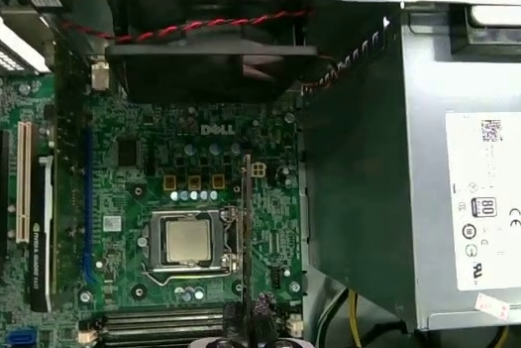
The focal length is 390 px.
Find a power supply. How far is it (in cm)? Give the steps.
Location: (462, 169)
Edges: (419, 15), (423, 328)
Apparent span = √((423 − 419)² + (328 − 15)²) = 313 px
Physical span ≈ 13.8 cm
Depth = focal length × physical span / apparent span = 390 × 13.8 / 313 = 17.2 cm
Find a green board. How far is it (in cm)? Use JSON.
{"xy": [121, 145], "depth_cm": 29.9}
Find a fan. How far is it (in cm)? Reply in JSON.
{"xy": [204, 60], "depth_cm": 18.1}
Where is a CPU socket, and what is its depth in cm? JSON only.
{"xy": [187, 241], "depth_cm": 29.4}
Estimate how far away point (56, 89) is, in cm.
23.0
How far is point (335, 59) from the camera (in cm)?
24.2
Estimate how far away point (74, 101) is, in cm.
26.1
